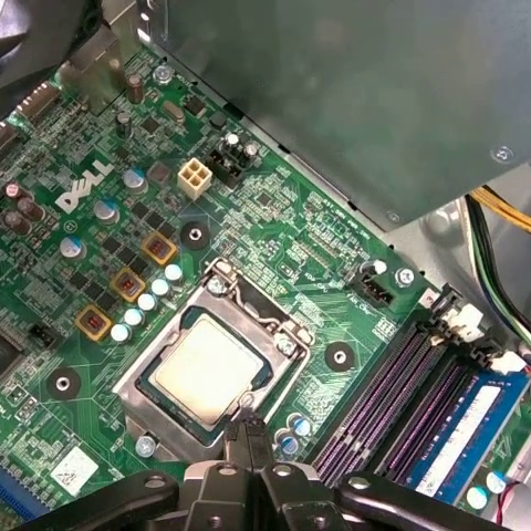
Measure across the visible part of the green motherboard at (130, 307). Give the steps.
Physical size ≈ 16.0 cm
Opposite edges: (3, 467), (262, 143)
Size in the image = sqrt((262 - 3)^2 + (467 - 143)^2) = 415 px
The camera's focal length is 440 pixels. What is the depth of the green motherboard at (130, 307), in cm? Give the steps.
Depth = focal length * physical size / size in the image = 440 * 16.0 / 415 = 17.0 cm
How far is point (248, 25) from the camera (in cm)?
15.0
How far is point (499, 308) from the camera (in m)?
0.181
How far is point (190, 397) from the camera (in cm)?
16.1
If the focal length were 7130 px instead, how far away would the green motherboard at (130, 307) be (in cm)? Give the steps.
Depth = focal length * physical size / size in the image = 7130 * 16.0 / 415 = 274.9 cm
